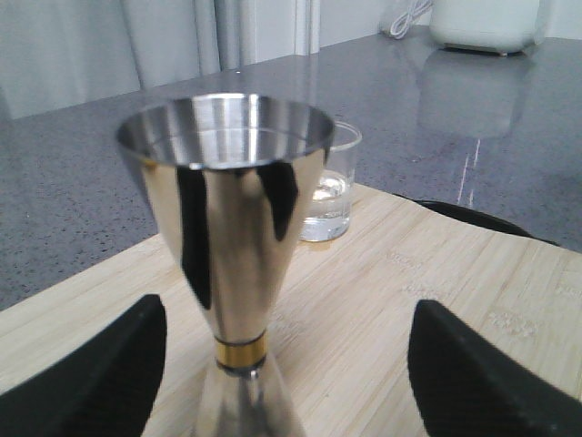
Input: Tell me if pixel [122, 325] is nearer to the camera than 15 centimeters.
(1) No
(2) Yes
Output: 2
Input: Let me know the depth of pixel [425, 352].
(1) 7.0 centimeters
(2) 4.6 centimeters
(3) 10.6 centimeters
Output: 3
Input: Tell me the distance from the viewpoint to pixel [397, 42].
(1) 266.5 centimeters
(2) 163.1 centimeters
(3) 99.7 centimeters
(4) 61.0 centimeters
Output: 3
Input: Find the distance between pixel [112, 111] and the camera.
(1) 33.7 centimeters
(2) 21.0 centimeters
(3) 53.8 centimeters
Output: 3
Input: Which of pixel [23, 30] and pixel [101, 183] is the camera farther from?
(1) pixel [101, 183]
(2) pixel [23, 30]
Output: 2
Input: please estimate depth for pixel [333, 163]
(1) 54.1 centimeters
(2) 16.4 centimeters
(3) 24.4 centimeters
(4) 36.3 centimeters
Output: 3
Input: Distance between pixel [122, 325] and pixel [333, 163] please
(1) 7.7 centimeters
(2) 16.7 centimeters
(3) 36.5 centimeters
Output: 2
